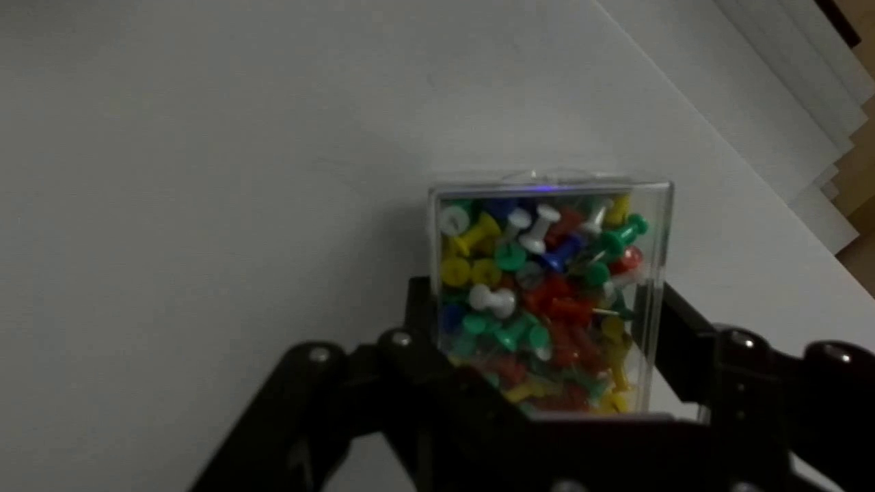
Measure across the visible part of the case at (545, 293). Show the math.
Physical size ≈ 6.9 cm
Edges: (432, 284), (660, 303)
Size in pixels = √((660 - 432)² + (303 - 284)²) = 229 px
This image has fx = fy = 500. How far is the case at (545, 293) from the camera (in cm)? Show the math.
Distance from the camera = focal length · physical size / size in pixels = 500 · 6.9 / 229 = 15.1 cm
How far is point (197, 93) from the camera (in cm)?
14.9
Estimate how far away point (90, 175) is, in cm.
15.7
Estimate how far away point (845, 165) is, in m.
0.332
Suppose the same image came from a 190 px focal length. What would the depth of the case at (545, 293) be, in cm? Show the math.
Distance from the camera = focal length · physical size / size in pixels = 190 · 6.9 / 229 = 5.7 cm
